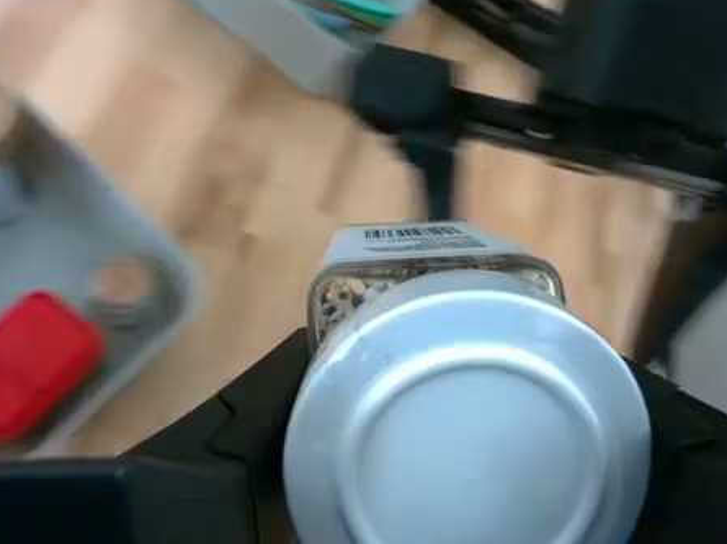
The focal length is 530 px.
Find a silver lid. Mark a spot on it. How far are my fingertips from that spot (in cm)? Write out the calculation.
Where the fingertips would meet: at (429, 347), depth ~ 11.0 cm
Silver lid: at (468, 438), depth ~ 6.5 cm
Ahead = object depth - fingertip depth = 6.5 - 11.0 = -4.5 cm
Right of the fingertips ~ 0.1 cm
Down from the fingertips ~ 0.3 cm
Straight-line distance = sqrt(ahead**2 + right**2 + down**2) = sqrt((-4.5)**2 + 0.1**2 + 0.3**2) = 4.5 cm
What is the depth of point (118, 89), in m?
0.398
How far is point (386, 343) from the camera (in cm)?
6.5
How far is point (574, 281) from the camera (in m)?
0.544
